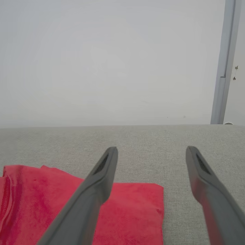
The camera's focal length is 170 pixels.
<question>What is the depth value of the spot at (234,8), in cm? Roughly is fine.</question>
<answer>Close to 45 centimetres.</answer>
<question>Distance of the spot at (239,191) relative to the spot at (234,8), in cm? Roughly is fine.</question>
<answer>53 centimetres or so.</answer>
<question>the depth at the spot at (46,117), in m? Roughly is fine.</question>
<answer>0.74 metres.</answer>
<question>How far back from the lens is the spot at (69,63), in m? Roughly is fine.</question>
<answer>Approximately 0.62 metres.</answer>
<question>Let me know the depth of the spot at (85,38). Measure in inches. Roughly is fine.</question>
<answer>About 22 inches.</answer>
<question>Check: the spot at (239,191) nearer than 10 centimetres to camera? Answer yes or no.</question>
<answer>No</answer>
